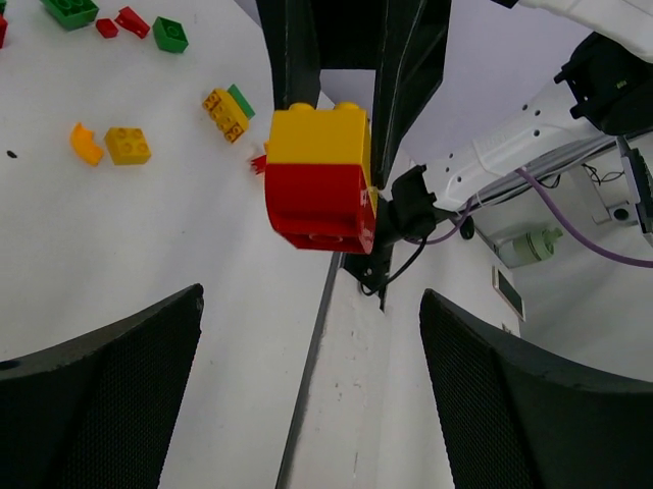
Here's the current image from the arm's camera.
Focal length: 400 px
depth to the yellow-on-red brick seen at [318, 195] (metres): 0.126
depth to the surface at [249, 117] (metres): 0.523
depth to the surface at [289, 43] (metres): 0.147
